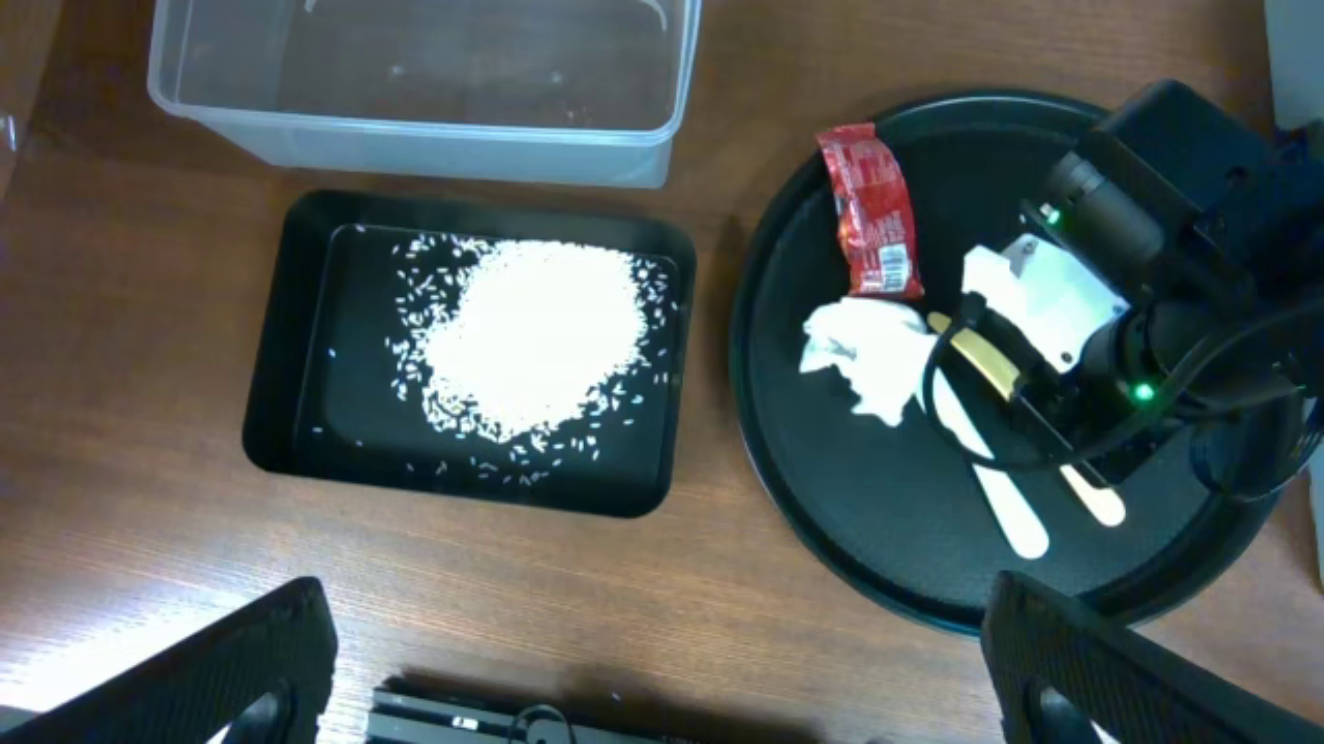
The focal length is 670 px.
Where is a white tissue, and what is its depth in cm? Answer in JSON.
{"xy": [871, 339], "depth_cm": 42.0}
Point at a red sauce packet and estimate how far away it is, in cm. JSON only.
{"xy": [876, 228], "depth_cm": 43.2}
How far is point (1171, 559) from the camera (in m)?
0.42
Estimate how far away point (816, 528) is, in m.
0.43
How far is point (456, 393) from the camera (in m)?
0.45
